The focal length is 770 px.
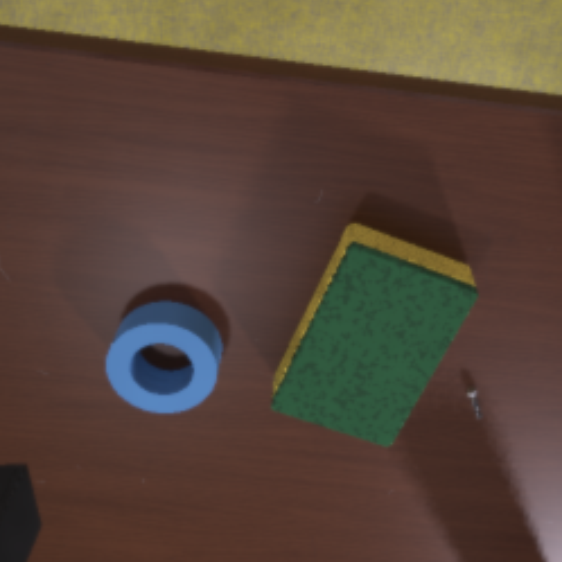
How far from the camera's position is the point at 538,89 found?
1.252 meters

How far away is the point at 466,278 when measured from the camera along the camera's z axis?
37.0 cm

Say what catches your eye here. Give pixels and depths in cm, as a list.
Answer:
- sponge (373, 335): 37.9 cm

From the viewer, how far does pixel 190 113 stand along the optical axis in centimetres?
35.1

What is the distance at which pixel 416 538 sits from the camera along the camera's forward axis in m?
0.488

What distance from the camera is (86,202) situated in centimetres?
37.8

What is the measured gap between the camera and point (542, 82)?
1245 millimetres
